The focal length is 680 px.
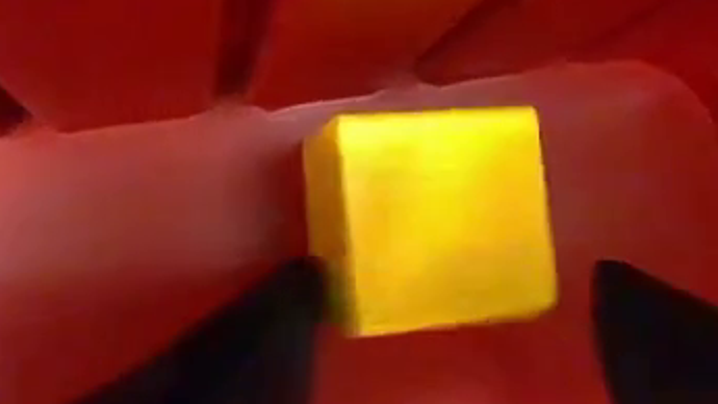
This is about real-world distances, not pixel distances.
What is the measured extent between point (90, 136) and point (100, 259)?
2.0cm

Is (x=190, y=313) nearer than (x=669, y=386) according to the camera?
No

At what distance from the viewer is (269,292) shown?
0.092 m

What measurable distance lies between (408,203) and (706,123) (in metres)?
0.080

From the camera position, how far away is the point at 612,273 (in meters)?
0.099

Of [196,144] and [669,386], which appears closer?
[669,386]

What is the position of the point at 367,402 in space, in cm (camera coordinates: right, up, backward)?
(0.2, -3.6, -12.1)

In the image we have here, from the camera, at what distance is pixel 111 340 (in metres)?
0.113

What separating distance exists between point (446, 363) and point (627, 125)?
0.204 ft

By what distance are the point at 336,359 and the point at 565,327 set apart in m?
0.046

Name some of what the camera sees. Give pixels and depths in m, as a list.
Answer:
- yellow block [431,215]: 0.104 m

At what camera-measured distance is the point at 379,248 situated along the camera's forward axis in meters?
0.102

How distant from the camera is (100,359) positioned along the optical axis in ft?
0.368

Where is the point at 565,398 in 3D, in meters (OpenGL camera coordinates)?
(0.040, -0.038, -0.130)

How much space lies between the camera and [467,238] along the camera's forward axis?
0.344 feet

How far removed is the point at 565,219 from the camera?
133 mm

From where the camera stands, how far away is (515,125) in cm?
10.7

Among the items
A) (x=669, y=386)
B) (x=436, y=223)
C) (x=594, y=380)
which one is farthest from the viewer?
(x=594, y=380)
